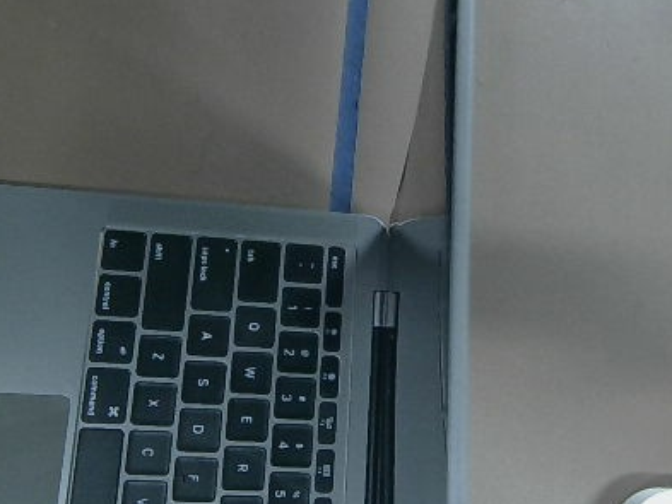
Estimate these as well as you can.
From the lens, the spot at pixel (563, 262) is about 38.0cm away.
The depth of the spot at pixel (495, 137) is 38.9cm.
The spot at pixel (190, 132) lies at roughly 36.4cm from the camera.
